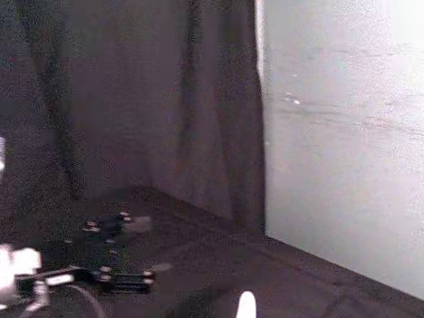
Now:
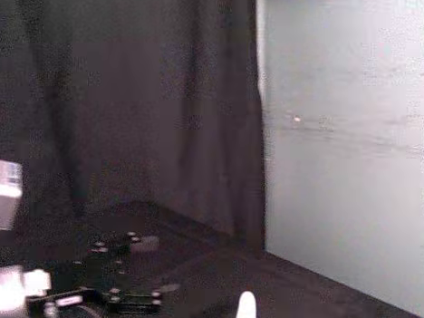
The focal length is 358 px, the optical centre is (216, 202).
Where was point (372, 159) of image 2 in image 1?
[373, 141]
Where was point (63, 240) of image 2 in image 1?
[61, 225]
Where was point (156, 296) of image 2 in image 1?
[148, 275]
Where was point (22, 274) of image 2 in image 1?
[11, 253]
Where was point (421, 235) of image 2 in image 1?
[422, 218]
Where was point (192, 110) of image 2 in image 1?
[190, 94]
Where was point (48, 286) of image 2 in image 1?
[38, 265]
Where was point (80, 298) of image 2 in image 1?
[70, 277]
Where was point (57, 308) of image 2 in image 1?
[47, 287]
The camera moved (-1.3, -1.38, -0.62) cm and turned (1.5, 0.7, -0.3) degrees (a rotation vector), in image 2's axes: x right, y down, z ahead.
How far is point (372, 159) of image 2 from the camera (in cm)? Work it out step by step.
Same point in image 1: (373, 141)
Lens distortion: small
With the camera's turn undone = (373, 141) rotated by (-1.5, -0.7, 0.3) degrees = (367, 152)
Disparity in y = 152 − 159 = -7 px, too small to triangulate
Depth by eye ≈ 75.0 cm
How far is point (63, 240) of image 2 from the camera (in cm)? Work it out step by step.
Same point in image 1: (61, 225)
Lens distortion: small
With the camera's turn undone = (61, 225) rotated by (-1.5, -0.7, 0.3) degrees = (55, 234)
Disparity in x = 55 − 63 = -8 px, too small to triangulate
Depth by eye ≈ 71.4 cm
